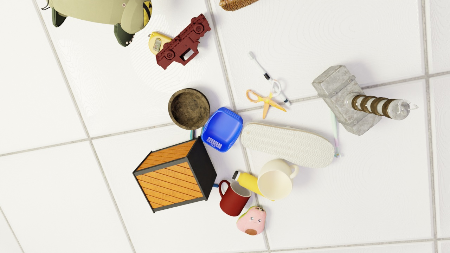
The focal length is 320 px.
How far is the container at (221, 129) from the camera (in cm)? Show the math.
Edges: (233, 112), (211, 146)
Actual size parallel to the image plane ≈ 12.0 cm
Size in pixels = √((233 − 211)² + (146 − 112)²) = 40 px
Distance = focal length × actual size ÷ size in pixels = 320 × 12.0 ÷ 40 = 96.0 cm
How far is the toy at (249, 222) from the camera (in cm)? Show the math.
Edges: (237, 220), (265, 220)
Actual size parallel to the image plane ≈ 9.0 cm
Size in pixels = 265 − 237 = 28 px
Distance = focal length × actual size ÷ size in pixels = 320 × 9.0 ÷ 28 = 102.9 cm
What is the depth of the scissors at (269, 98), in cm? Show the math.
Edges: (246, 97), (280, 85)
Actual size parallel to the image plane ≈ 10.0 cm
Size in pixels = √((280 − 246)² + (97 − 85)²) = 36 px
Distance = focal length × actual size ÷ size in pixels = 320 × 10.0 ÷ 36 = 88.9 cm
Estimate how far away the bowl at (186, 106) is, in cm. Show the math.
Edges: (167, 109), (210, 109)
Actual size parallel to the image plane ≈ 12.2 cm
Size in pixels = 210 − 167 = 43 px
Distance = focal length × actual size ÷ size in pixels = 320 × 12.2 ÷ 43 = 90.8 cm
